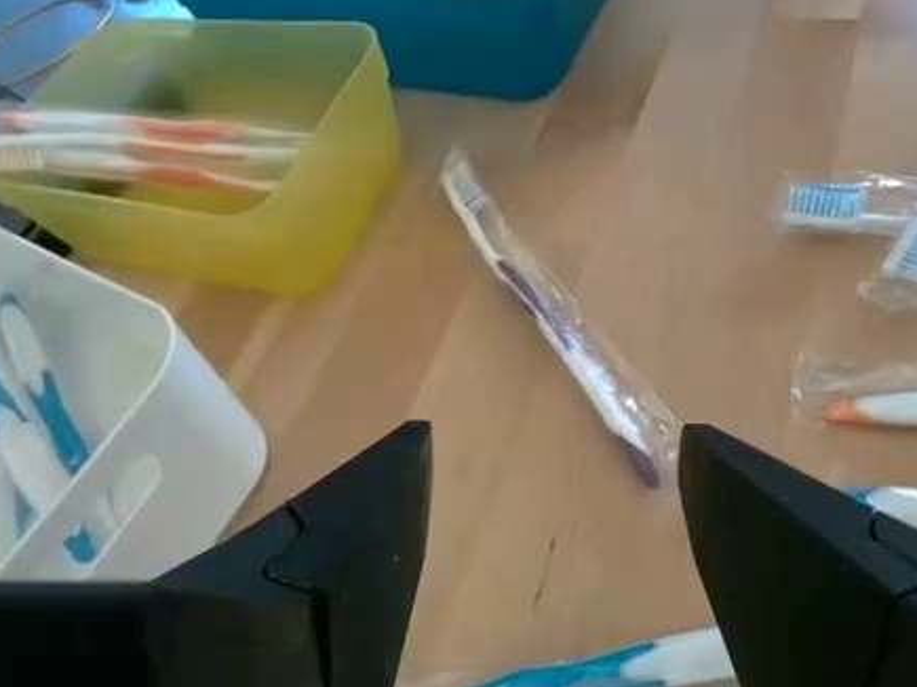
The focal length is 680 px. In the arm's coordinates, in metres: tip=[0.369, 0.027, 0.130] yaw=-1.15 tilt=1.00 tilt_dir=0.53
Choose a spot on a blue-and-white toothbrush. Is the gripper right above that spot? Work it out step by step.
Blue-and-white toothbrush: at (675, 662)
Spot straight below the gripper: (599, 642)
Offset right in the picture: about 0.022 m
Offset up in the picture: about -0.009 m
Picture right, in the arm's axes = (cos(yaw), sin(yaw)) = (cos(-1.15), sin(-1.15)) = (0.408, -0.913)
Picture up, in the arm's axes = (-sin(yaw), cos(yaw)) = (0.913, 0.408)
Move = offset right * picture right + offset up * picture up = 0.022 * (0.408, -0.913) + (-0.009) * (0.913, 0.408) = (0.001, -0.024) m
Goal = tip + move = (0.369, 0.027) + (0.001, -0.024) = (0.370, 0.003) m
Distance to move = sqrt(0.001^2 + (-0.024)^2) = 0.024 m
Lined up (within 0.02 m)? 0.024 >= 0.02, so no
